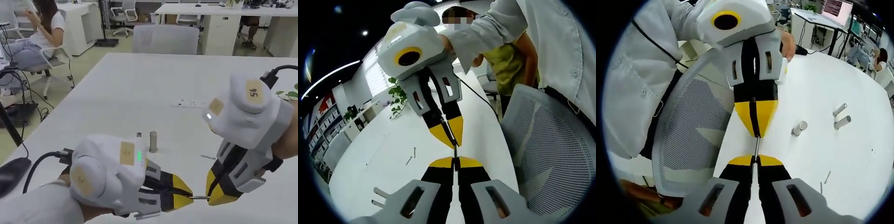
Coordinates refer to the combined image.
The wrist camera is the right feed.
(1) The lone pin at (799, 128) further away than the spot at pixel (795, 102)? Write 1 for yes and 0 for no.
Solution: 0
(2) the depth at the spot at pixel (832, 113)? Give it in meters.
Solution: 0.230 meters.
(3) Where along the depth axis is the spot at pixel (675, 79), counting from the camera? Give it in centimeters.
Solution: Its depth is about 18.9 centimeters.
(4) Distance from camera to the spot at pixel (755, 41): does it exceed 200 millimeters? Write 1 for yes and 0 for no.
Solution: 0
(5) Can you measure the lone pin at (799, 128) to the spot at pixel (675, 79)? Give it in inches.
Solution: Approximately 12.5 inches.
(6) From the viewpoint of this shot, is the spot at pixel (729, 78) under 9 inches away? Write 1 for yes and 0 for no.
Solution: 1
